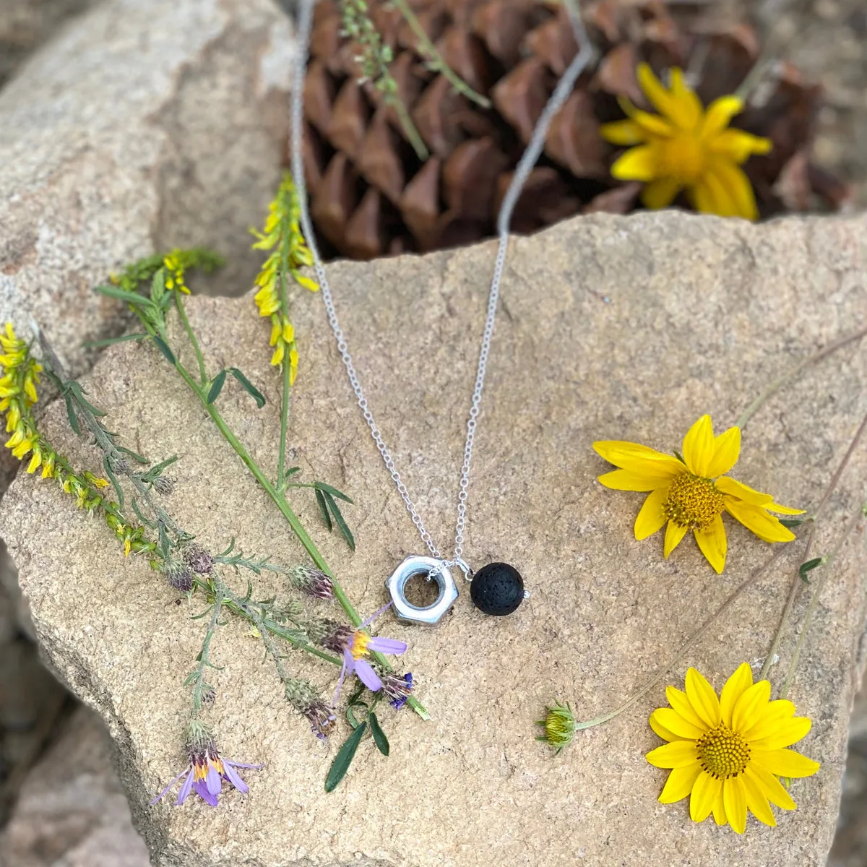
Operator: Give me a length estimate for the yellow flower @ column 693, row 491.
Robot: approx. 0.039 m
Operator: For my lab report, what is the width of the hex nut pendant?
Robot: approx. 0.012 m
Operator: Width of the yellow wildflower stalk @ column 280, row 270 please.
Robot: approx. 0.011 m
